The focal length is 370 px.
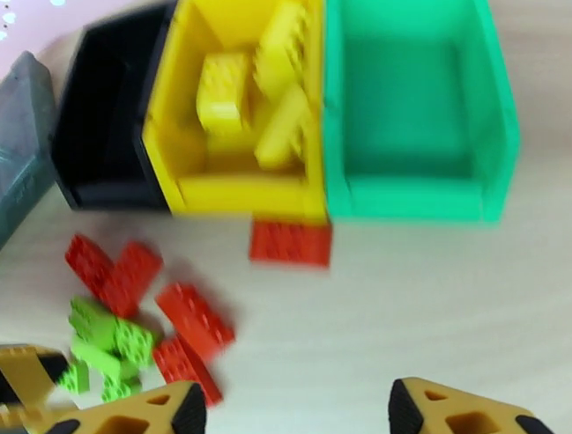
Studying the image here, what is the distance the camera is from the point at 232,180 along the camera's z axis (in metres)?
0.255

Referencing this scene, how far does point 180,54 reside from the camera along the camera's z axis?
25.7 centimetres

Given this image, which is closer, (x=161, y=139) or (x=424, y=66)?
(x=161, y=139)

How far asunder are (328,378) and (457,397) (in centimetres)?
20.2

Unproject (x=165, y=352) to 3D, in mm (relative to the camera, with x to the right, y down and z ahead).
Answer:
(-98, 110, 275)

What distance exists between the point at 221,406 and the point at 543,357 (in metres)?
0.264

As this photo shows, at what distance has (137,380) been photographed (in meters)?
0.292

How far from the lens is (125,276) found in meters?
0.294

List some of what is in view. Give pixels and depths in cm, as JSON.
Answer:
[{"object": "yellow bin", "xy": [236, 195], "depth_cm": 25.8}, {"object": "green bin", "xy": [412, 200], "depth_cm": 22.8}]

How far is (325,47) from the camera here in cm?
21.9

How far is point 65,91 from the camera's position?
10.99 inches

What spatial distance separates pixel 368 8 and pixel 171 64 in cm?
16.2

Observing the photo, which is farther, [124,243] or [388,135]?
[124,243]

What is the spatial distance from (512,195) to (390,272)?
0.116 metres

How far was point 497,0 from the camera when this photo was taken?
275 millimetres

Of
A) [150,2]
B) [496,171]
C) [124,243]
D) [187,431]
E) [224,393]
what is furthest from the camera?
[150,2]

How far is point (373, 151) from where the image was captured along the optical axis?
0.914ft

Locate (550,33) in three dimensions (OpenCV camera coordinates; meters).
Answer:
(0.263, -0.182, 0.256)
